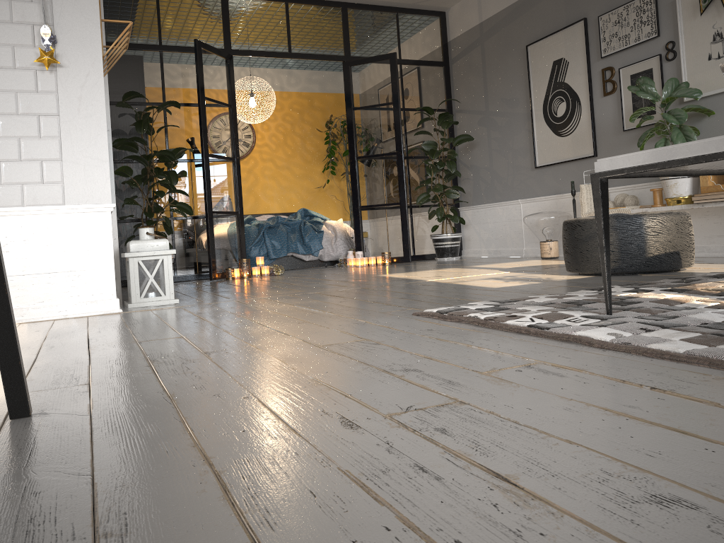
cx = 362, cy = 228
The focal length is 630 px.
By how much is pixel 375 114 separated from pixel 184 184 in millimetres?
2204

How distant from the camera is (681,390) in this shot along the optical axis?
44.0 inches

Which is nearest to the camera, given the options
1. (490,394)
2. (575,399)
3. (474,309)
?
(575,399)

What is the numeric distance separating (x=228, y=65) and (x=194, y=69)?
1.14 ft

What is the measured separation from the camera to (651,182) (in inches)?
198

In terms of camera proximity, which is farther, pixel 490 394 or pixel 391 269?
pixel 391 269

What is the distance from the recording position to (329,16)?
7.02 metres

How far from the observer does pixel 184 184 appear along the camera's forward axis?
631 centimetres

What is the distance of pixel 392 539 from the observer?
2.13 feet

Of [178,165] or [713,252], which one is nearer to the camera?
[713,252]

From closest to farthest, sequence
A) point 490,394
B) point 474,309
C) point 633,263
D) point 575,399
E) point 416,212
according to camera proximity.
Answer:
point 575,399, point 490,394, point 474,309, point 633,263, point 416,212

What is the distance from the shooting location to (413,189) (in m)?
7.37

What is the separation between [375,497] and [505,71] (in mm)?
6390

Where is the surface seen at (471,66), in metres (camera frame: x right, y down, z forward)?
(1.26, -1.87, 7.20)

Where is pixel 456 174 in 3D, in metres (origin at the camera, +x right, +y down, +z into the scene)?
(1.05, -0.60, 6.93)

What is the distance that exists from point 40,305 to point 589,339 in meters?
2.82

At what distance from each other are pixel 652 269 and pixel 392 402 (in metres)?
2.73

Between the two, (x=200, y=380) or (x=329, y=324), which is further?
(x=329, y=324)

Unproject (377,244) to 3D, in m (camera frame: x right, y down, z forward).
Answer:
(0.18, 0.18, 6.96)

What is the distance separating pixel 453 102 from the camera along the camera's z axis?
7.59 meters

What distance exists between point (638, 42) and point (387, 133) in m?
2.73

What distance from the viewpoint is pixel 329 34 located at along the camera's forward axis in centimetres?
702

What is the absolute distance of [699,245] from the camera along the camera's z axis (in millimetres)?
4660
